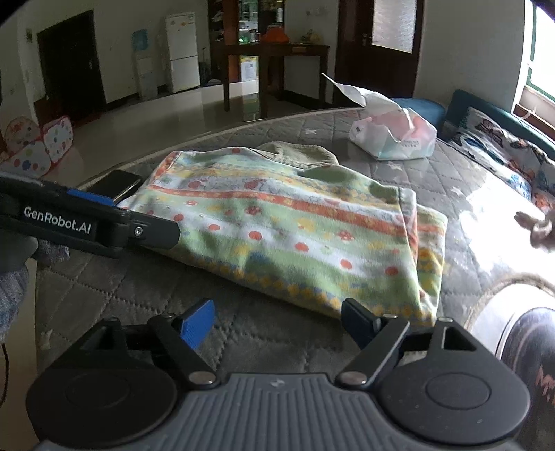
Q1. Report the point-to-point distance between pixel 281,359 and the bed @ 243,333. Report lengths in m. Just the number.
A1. 0.03

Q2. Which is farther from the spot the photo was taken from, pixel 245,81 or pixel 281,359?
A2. pixel 245,81

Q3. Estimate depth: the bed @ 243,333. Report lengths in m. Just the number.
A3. 0.16

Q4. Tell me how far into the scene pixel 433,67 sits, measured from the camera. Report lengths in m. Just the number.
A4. 1.28

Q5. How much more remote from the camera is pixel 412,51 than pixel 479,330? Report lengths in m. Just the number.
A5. 1.20

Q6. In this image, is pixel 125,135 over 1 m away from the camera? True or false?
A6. True

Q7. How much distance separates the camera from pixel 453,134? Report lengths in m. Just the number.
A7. 1.21

